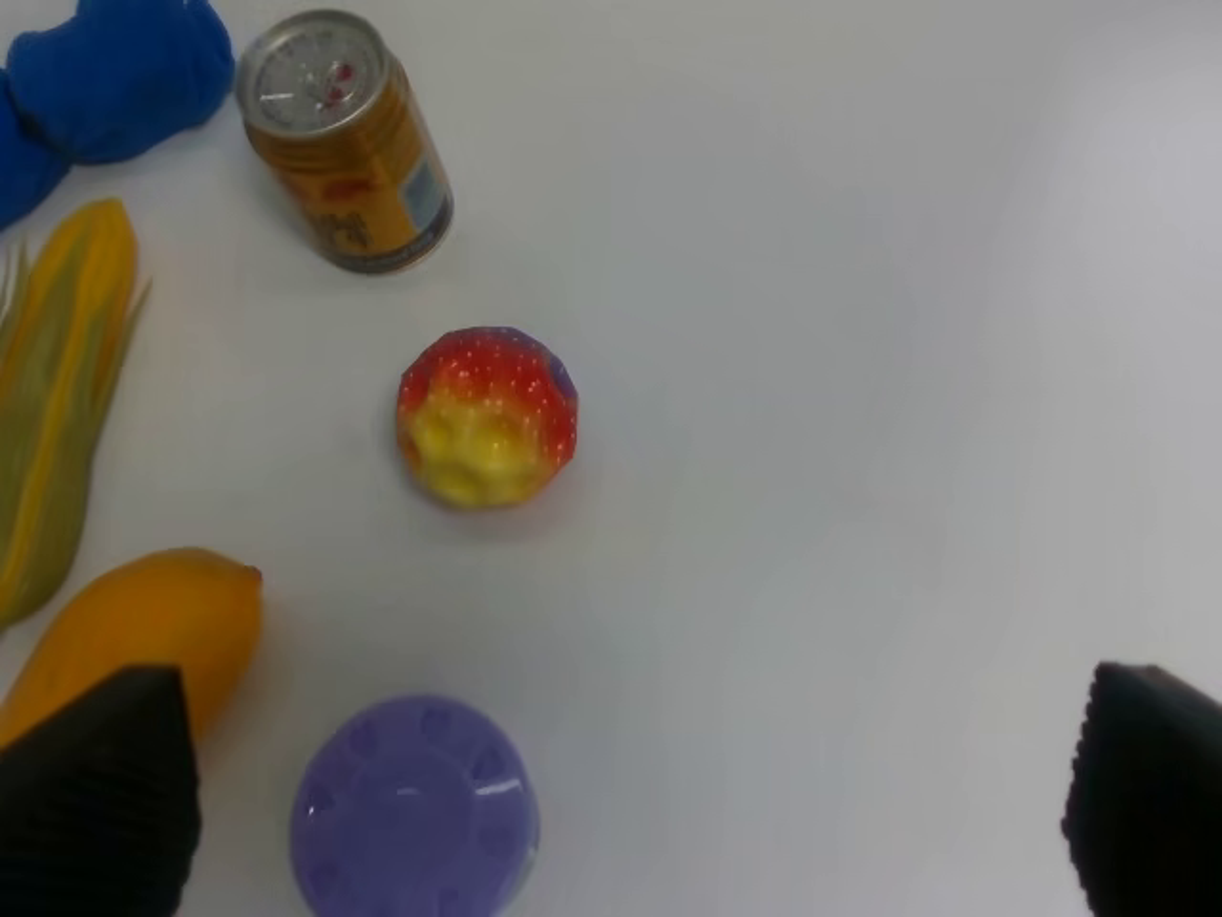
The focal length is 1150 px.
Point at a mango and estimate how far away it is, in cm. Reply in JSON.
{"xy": [132, 621], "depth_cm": 37.1}
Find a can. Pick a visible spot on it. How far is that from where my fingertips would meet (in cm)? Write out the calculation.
Where the fingertips would meet: at (651, 761), depth ≈ 12.0 cm
Can: at (346, 169), depth ≈ 41.7 cm
Ahead = object depth - fingertip depth = 41.7 - 12.0 = 29.7 cm
Right of the fingertips ≈ -9.8 cm
Down from the fingertips ≈ -13.8 cm
Straight-line distance = sqrt(ahead^2 + right^2 + down^2) = sqrt(29.7^2 + (-9.8)^2 + (-13.8)^2) = 34.2 cm
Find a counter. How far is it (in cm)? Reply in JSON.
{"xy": [858, 383], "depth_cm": 44.8}
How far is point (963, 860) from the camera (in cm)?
36.9
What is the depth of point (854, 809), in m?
0.380
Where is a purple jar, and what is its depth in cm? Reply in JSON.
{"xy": [415, 810], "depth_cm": 32.9}
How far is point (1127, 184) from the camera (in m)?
0.470
